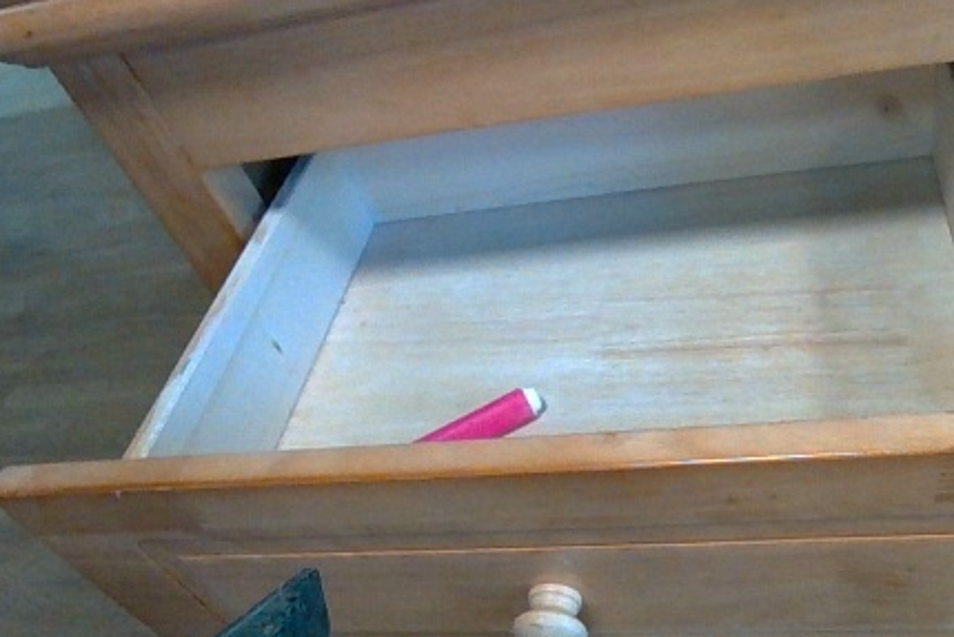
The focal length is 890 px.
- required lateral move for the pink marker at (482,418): Left.
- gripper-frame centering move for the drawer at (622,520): Left 0.1in, down 3.8in.
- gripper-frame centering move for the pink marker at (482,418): Left 2.5in, down 5.6in.
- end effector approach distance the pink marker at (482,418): 10.6in.
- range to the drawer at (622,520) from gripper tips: 6.6in.
